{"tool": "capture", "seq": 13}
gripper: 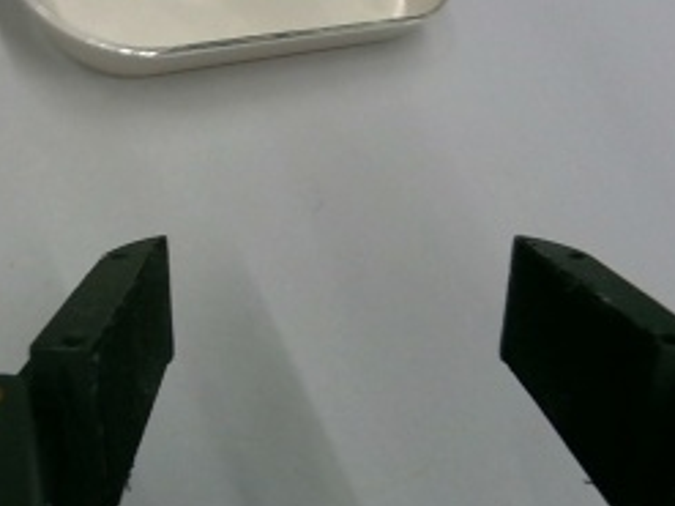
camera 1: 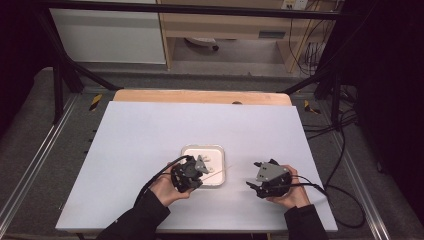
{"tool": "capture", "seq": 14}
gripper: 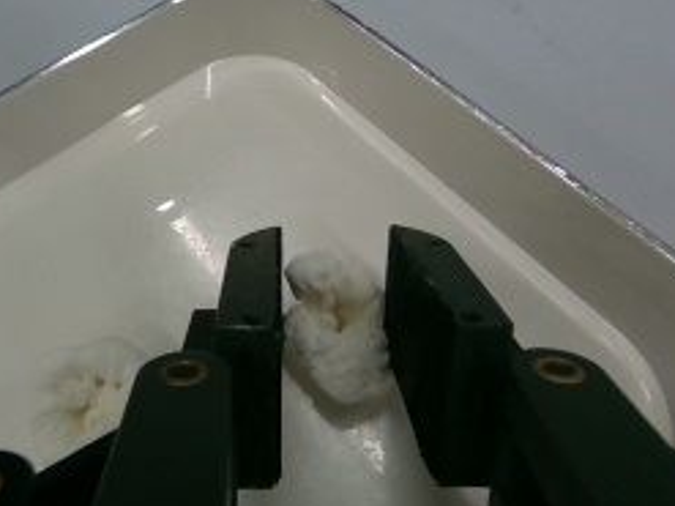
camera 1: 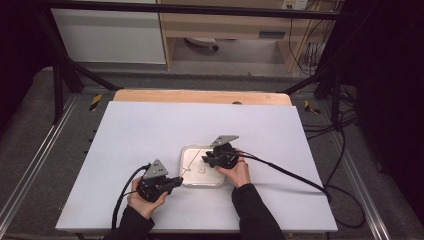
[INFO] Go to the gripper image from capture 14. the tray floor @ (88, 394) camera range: 108 millimeters
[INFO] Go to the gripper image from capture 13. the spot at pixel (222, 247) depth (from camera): 156 millimeters
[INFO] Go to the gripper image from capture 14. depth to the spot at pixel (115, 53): 136 millimeters
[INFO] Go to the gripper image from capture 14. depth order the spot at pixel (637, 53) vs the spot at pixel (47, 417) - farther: the spot at pixel (637, 53)
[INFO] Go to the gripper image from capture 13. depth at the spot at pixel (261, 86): 183 millimeters
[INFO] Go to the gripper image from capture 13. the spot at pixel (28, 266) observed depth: 132 millimeters
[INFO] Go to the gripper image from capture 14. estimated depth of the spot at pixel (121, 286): 121 millimeters
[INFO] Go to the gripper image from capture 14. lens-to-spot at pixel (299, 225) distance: 128 millimeters
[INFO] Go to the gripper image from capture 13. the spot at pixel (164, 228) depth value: 151 millimeters
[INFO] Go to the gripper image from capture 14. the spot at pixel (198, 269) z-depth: 123 millimeters
